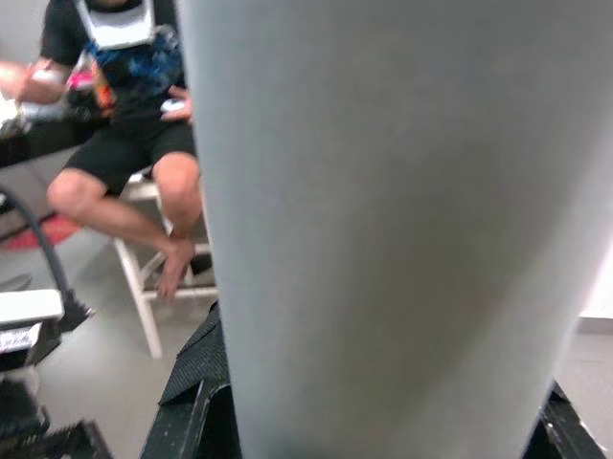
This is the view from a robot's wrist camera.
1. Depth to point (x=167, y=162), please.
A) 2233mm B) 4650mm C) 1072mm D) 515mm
C) 1072mm
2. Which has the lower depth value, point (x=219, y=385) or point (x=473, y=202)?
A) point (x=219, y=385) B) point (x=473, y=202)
B) point (x=473, y=202)
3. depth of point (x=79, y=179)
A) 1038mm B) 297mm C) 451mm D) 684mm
A) 1038mm
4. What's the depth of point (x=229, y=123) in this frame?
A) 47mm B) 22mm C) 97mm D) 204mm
A) 47mm
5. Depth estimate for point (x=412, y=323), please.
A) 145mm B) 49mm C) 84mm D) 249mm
B) 49mm
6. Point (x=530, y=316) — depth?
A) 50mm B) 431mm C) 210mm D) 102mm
A) 50mm
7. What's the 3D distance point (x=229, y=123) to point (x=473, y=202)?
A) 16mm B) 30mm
B) 30mm
